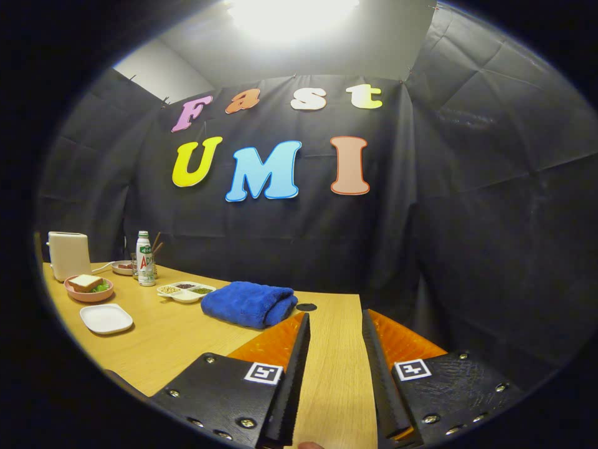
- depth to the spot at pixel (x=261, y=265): 31.0 in
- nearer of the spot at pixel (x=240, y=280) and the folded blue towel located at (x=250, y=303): the folded blue towel located at (x=250, y=303)
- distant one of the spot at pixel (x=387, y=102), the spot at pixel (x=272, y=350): the spot at pixel (x=387, y=102)
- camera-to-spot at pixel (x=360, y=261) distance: 29.1 in
